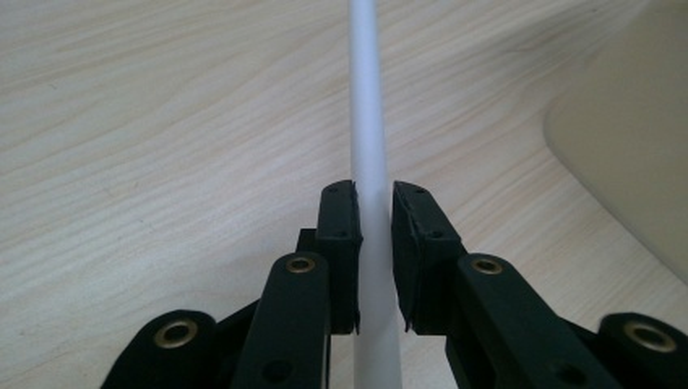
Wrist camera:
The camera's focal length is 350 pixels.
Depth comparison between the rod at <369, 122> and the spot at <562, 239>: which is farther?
The spot at <562, 239>.
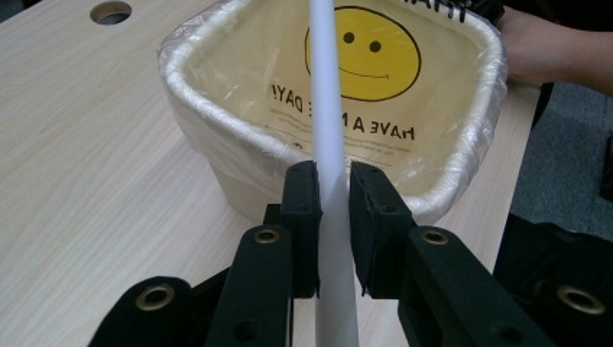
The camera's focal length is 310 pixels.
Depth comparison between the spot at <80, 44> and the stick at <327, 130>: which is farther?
The spot at <80, 44>.
